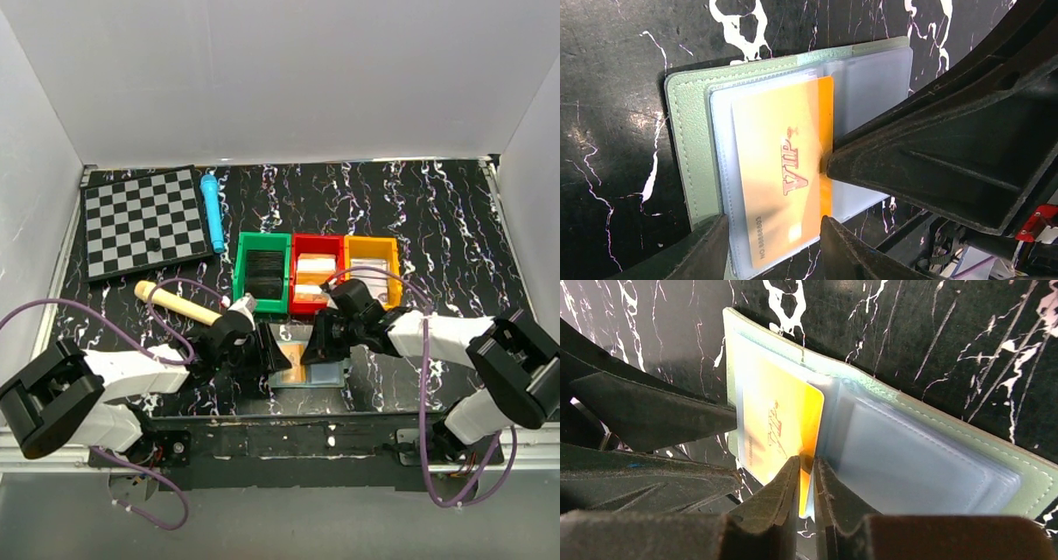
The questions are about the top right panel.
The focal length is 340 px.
The lateral shift required before the jaws line up with the card holder located at (689, 138) is 3 centimetres to the left.
From the lens, the card holder located at (689, 138) is about 13 centimetres away.
